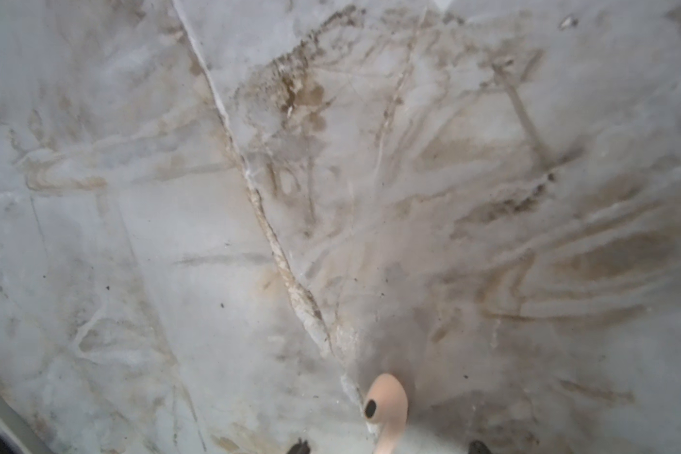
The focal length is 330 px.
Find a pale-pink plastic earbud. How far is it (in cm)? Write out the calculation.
Pixel: (385, 417)
Endpoints: (366, 417), (406, 421)
Span in the image = sqrt((406 - 366)^2 + (421 - 417)^2) = 40 px
Real span ≈ 1.5 cm
Distance = focal length * real span / span in the image = 330 * 1.5 / 40 = 12.4 cm
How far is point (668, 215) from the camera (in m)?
0.084
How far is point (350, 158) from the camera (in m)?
0.115
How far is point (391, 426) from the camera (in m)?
0.118
